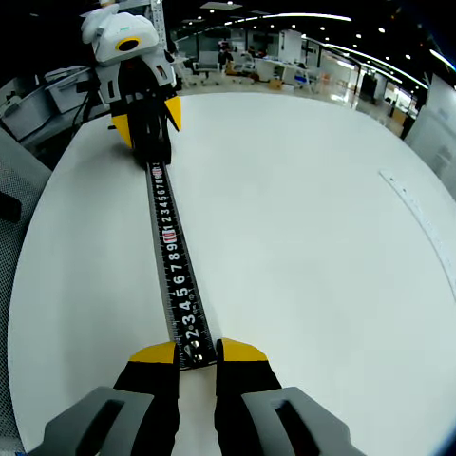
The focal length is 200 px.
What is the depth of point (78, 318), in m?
0.138
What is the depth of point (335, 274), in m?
0.148
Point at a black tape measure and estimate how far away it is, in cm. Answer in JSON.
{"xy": [187, 320], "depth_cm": 12.6}
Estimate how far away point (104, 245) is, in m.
0.178
